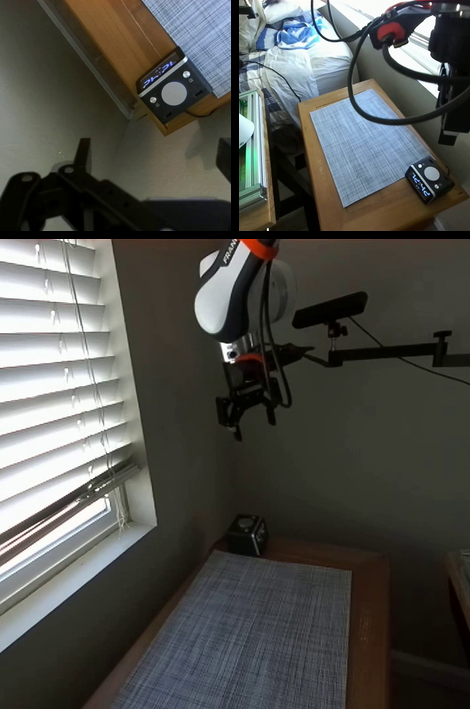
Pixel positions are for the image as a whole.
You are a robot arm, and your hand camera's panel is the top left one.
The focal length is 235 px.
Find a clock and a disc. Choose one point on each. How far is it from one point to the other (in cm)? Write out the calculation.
Clock: pixel (170, 110), depth ≈ 39.0 cm
Disc: pixel (173, 93), depth ≈ 37.6 cm
Gap in the image plane ≈ 2.6 cm
Depth gap = 39.0 - 37.6 = 1.4 cm
Distance = sqrt(gap in the image plane^2 + depth gap^2) = sqrt(2.6^2 + 1.4^2) = 3.0 cm
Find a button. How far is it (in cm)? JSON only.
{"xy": [153, 100], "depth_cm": 38.8}
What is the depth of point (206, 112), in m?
0.45
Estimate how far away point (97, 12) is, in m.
0.42
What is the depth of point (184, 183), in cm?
46.2
